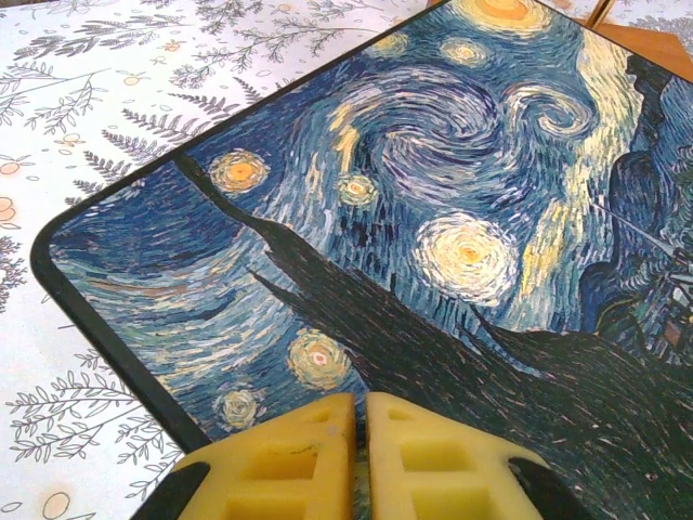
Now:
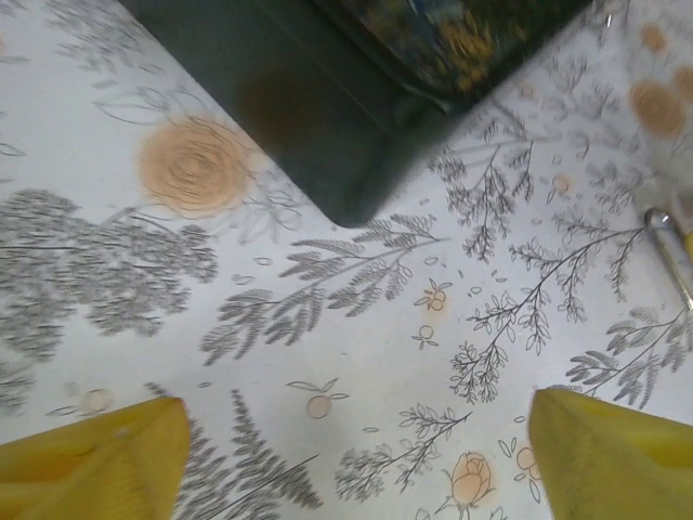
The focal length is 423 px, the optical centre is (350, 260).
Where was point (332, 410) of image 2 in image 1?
out of view
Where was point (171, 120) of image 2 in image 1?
out of view
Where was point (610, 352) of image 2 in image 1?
out of view
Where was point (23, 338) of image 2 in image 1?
out of view
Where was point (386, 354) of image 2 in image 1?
out of view
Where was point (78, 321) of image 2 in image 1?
out of view
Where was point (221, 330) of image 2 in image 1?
out of view
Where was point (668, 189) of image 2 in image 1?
out of view
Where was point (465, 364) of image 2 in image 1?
out of view
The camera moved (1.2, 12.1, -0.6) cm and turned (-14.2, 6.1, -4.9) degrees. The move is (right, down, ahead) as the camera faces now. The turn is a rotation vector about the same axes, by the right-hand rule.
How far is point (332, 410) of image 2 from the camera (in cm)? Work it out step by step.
Same point in image 1: out of view, so can't triangulate
Estimated depth: about 15.4 cm
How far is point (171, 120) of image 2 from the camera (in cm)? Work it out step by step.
Same point in image 1: out of view, so can't triangulate
Estimated depth: about 16.9 cm
